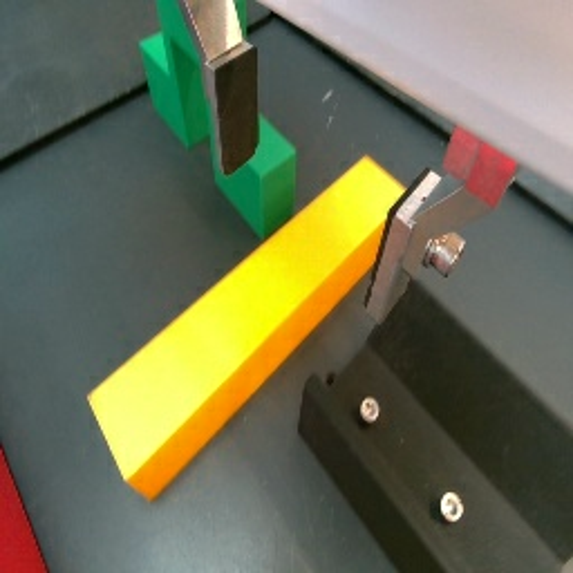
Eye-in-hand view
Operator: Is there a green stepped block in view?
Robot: Yes
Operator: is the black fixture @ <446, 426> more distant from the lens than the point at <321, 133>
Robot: No
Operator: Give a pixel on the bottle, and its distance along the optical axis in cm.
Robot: I don't see the bottle anywhere in the frame.
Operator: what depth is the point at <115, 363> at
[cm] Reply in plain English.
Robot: In camera coordinates, the point at <115, 363> has a depth of 20.9 centimeters.
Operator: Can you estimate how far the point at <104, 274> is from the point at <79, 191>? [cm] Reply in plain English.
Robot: The point at <79, 191> and the point at <104, 274> are 7.1 centimeters apart.
